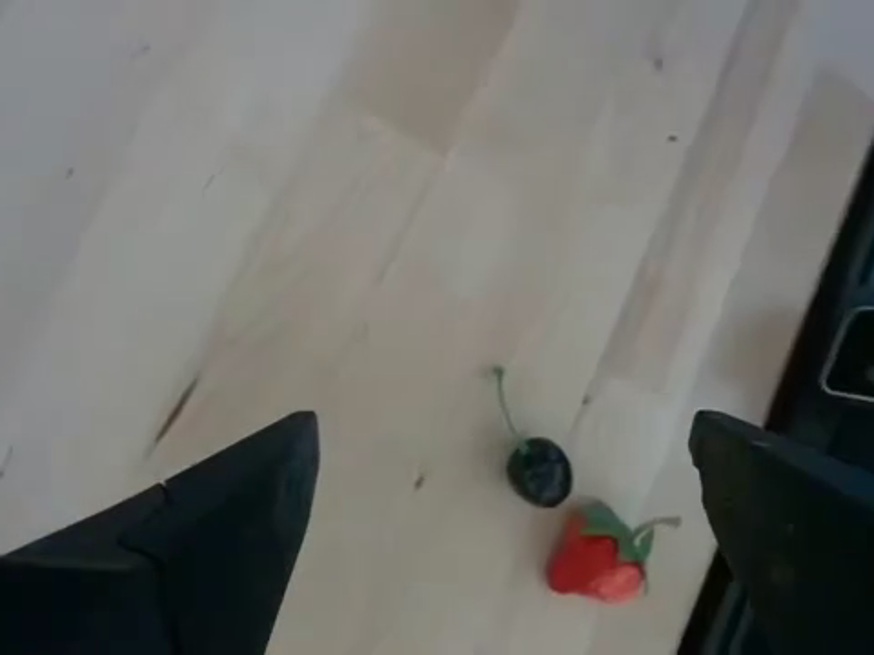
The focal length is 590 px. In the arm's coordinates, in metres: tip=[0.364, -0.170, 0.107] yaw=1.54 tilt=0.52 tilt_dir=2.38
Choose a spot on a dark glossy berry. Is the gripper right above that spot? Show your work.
Dark glossy berry: at (536, 464)
Where the gripper would land: (359, 396)
Error right in the picture ≈ 0.059 m
Error up in the picture ≈ -0.025 m
Picture right, in the arm's axes = (cos(yaw), sin(yaw)) = (cos(1.54), sin(1.54)) = (0.031, 1.000)
Picture up, in the arm's axes = (-sin(yaw), cos(yaw)) = (-1.000, 0.031)
Move = error right * picture right + error up * picture up = 0.059 * (0.031, 1.000) + (-0.025) * (-1.000, 0.031) = (0.027, 0.058) m
Goal = tip + move = (0.364, -0.170) + (0.027, 0.058) = (0.391, -0.112) m
Length of the move = sqrt(0.027^2 + 0.058^2) = 0.064 m
Lined up (within 0.02 m)? 0.064 >= 0.02, so no
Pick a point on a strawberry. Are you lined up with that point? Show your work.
Strawberry: at (601, 554)
Where the gripper would land: (359, 396)
Error right in the picture ≈ 0.082 m
Error up in the picture ≈ -0.058 m
Picture right, in the arm's axes = (cos(yaw), sin(yaw)) = (cos(1.54), sin(1.54)) = (0.031, 1.000)
Picture up, in the arm's axes = (-sin(yaw), cos(yaw)) = (-1.000, 0.031)
Move = error right * picture right + error up * picture up = 0.082 * (0.031, 1.000) + (-0.058) * (-1.000, 0.031) = (0.061, 0.080) m
Goal = tip + move = (0.364, -0.170) + (0.061, 0.080) = (0.425, -0.090) m
Length of the move = sqrt(0.061^2 + 0.080^2) = 0.101 m
Lined up (within 0.02 m)? 0.101 >= 0.02, so no
